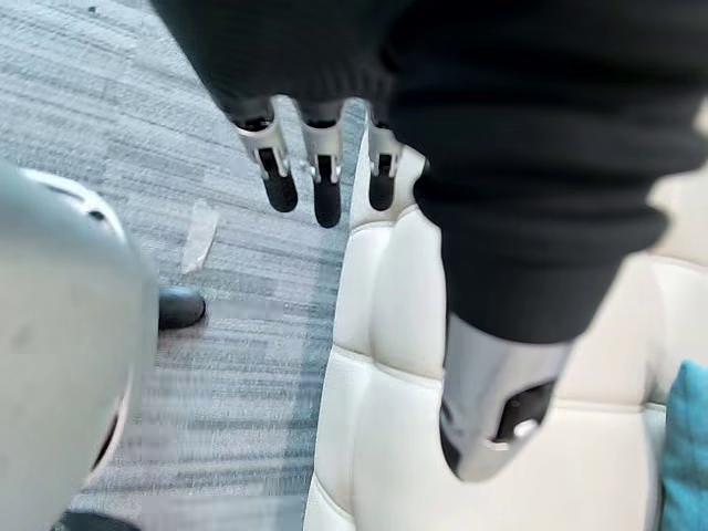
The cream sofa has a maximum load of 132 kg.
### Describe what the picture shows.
Black and silver robotic fingers hang over a tufted cream sofa with a teal cushion, beside a grey striped carpet and a pale rounded object on the left.

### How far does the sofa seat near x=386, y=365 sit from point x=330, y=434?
20.9 centimeters

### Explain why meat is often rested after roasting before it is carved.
Resting lets the juices settle back through the meat, so less is lost when it is carved.

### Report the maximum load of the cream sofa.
The maximum load of the cream sofa is 132 kg.

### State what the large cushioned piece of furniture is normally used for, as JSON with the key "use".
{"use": "sitting"}

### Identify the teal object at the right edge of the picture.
It looks like a teal cushion.

